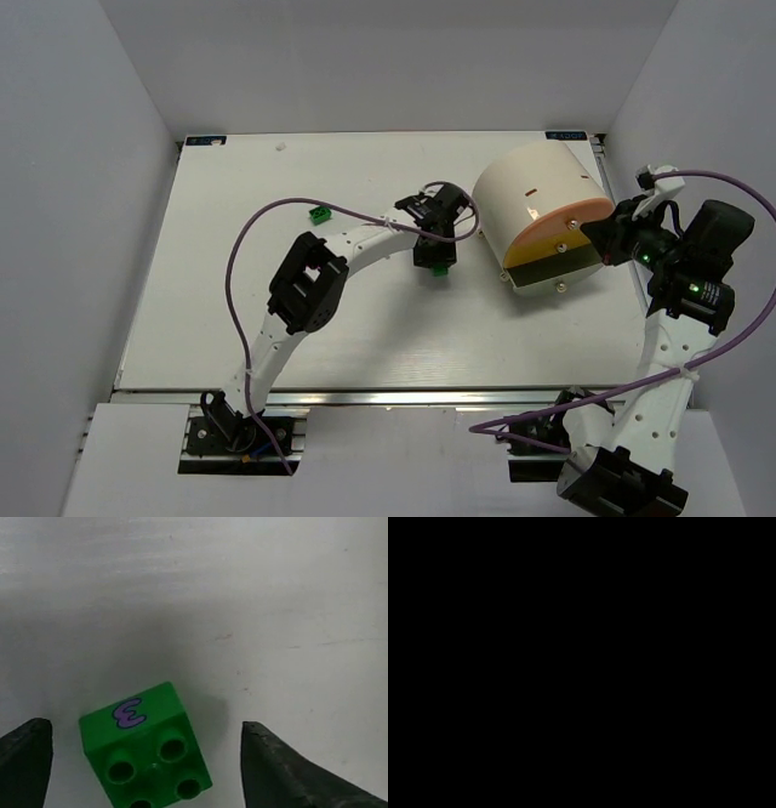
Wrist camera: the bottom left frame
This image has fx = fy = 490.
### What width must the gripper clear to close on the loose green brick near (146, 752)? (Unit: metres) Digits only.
0.031

